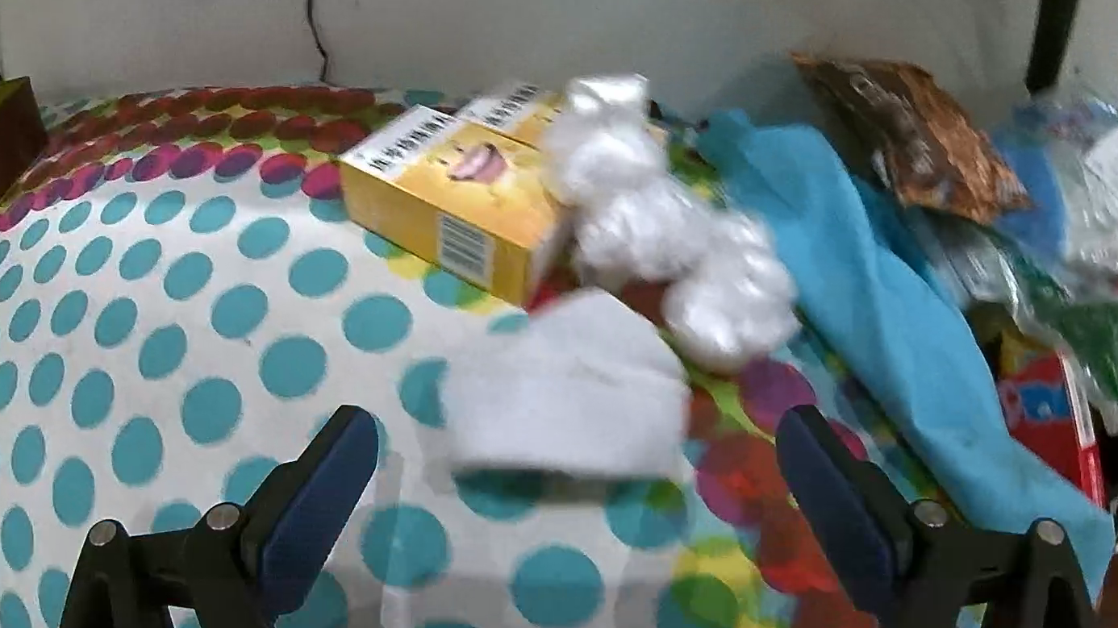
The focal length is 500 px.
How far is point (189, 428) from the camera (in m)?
0.115
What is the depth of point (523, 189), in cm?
17.2
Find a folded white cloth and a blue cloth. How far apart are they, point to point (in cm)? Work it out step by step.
Folded white cloth: pixel (565, 407), depth ≈ 10.9 cm
Blue cloth: pixel (887, 302), depth ≈ 15.4 cm
Gap in the image plane ≈ 11.6 cm
Depth gap = 15.4 − 10.9 = 4.5 cm
Total distance = √(gap in the image plane² + depth gap²) = √(11.6² + 4.5²) = 12.4 cm
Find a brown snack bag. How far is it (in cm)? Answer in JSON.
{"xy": [911, 141], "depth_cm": 19.0}
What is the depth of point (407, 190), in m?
0.162
